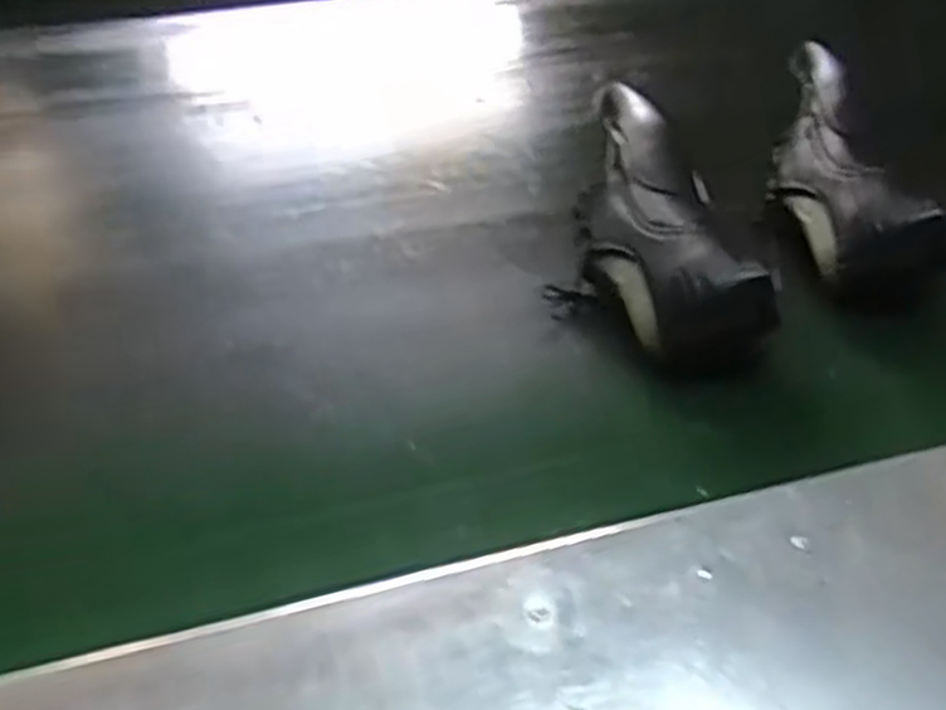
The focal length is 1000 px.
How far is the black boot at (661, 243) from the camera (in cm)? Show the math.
Edges: (602, 90), (766, 335)
Physical span: about 22.6 cm
Apparent span = sqrt((766 - 602)^2 + (335 - 90)^2) = 295 px
Distance from the camera = focal length * physical span / apparent span = 1000 * 22.6 / 295 = 76.6 cm
